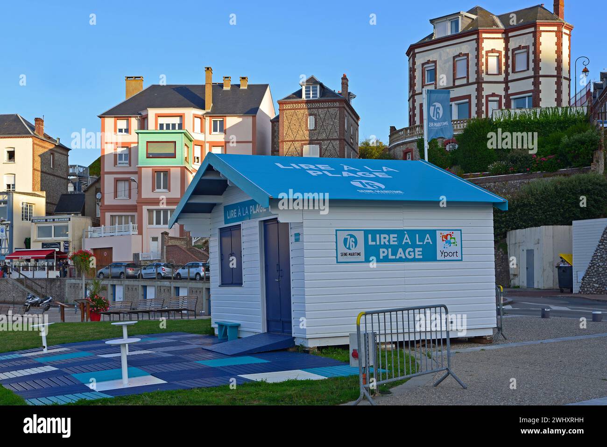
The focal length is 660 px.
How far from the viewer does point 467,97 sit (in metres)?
55.6

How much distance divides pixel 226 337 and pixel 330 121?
4830 centimetres

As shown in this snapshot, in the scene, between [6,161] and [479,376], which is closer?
[479,376]

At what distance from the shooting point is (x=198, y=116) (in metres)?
65.1

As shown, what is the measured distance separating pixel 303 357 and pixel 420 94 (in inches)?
1940

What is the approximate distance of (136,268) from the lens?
45500 mm

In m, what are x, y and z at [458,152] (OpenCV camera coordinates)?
(11.87, -5.44, 50.72)

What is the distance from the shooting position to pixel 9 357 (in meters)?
13.8

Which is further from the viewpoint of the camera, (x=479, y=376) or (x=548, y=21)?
(x=548, y=21)

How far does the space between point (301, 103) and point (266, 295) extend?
4951 centimetres

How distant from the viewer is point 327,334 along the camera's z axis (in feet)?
41.3

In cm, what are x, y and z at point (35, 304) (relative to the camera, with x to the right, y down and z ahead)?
(-1147, 345, 2830)

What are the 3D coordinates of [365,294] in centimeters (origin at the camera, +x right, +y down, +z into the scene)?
(121, 139, 1294)

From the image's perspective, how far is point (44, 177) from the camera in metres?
73.2

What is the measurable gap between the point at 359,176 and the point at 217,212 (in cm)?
401

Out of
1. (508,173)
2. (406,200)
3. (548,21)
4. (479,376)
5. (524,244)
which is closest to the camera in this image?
(479,376)

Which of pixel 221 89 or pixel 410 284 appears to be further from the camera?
pixel 221 89

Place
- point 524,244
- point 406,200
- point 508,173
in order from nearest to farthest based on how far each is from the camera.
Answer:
point 406,200
point 524,244
point 508,173

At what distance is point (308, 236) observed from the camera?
493 inches

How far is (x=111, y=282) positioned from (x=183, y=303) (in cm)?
2017

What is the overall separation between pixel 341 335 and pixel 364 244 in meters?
1.84

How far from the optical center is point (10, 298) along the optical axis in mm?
55000
